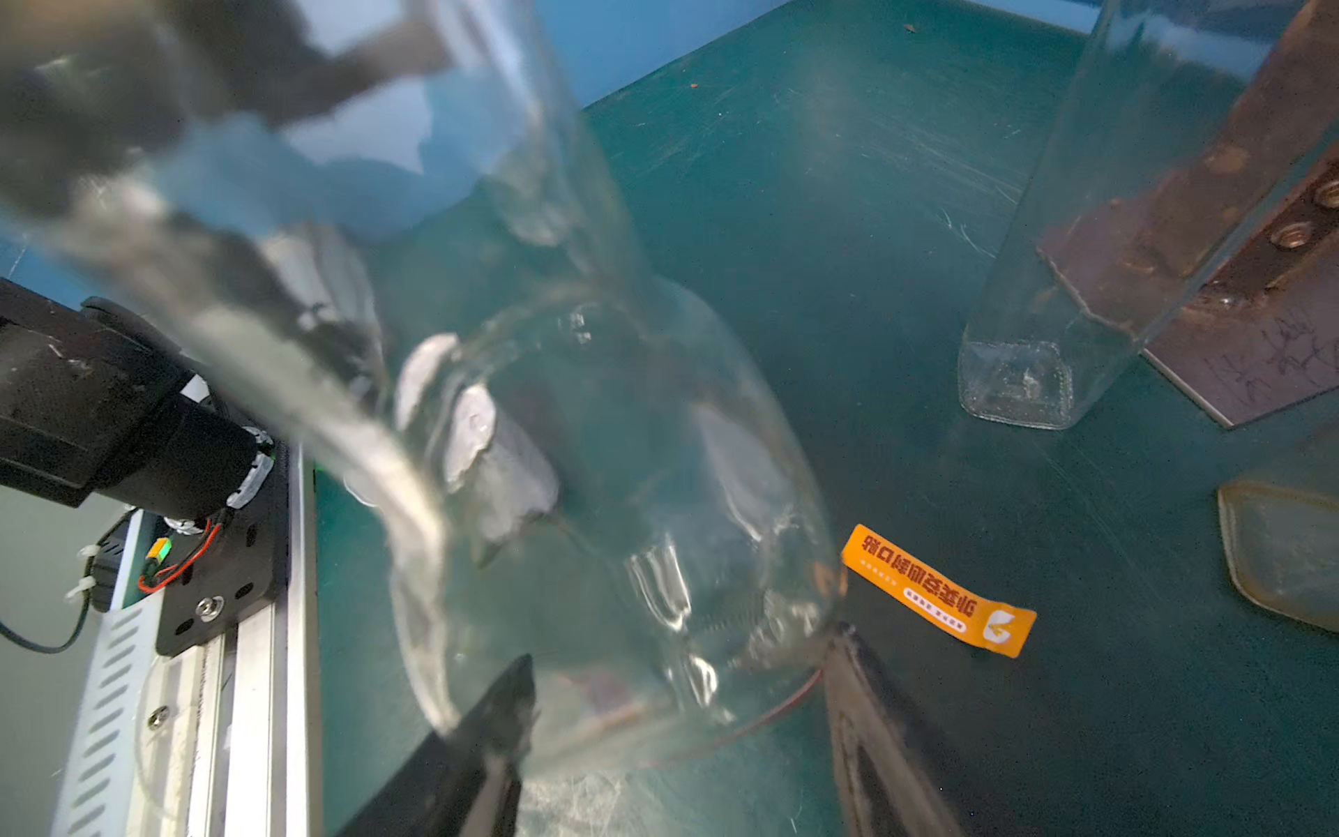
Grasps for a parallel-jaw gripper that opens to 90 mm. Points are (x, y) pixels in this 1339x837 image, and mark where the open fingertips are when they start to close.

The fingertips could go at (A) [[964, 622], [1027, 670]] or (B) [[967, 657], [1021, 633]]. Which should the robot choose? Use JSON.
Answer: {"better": "A", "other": "finger_hits_object"}

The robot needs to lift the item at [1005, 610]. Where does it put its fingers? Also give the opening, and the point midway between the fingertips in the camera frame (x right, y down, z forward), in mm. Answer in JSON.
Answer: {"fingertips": [[934, 589], [1082, 682]], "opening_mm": 57, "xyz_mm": [144, 96, 202]}

